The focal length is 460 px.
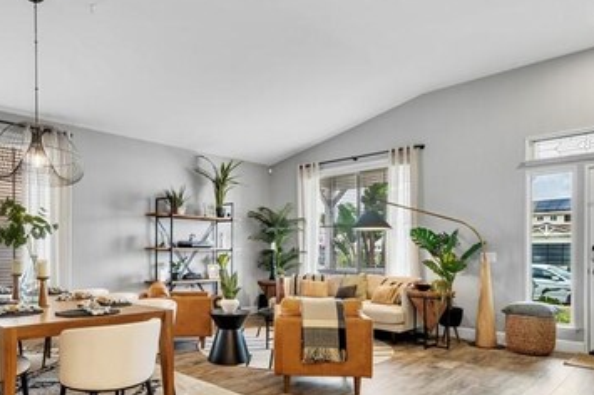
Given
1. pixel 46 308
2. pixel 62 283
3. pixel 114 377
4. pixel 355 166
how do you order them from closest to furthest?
pixel 114 377, pixel 46 308, pixel 62 283, pixel 355 166

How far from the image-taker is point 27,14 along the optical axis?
3.50 meters

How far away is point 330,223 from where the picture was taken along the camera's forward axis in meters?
7.82

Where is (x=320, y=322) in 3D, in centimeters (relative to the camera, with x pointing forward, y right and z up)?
(363, 17, -101)

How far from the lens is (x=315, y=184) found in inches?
309

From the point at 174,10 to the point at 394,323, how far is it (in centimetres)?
418

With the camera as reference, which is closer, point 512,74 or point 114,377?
point 114,377

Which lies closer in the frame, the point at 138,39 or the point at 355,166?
the point at 138,39

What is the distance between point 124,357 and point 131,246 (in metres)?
3.95

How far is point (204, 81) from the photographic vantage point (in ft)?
17.1

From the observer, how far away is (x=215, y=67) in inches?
196

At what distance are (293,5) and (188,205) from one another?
3684 mm

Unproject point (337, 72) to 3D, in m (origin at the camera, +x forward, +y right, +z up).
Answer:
(5.63, 0.41, 1.40)

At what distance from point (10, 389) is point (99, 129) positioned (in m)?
4.39

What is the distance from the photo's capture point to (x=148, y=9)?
3792mm

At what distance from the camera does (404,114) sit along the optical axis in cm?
701

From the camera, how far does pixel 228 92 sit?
558cm

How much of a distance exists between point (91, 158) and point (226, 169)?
2.07m

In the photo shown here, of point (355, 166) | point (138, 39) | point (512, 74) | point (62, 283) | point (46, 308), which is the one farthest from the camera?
point (355, 166)

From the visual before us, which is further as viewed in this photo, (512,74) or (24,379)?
(512,74)

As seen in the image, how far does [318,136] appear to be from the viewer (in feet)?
25.0

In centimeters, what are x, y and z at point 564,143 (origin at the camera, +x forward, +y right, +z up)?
(584, 297, 57)

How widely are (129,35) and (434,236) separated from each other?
427cm
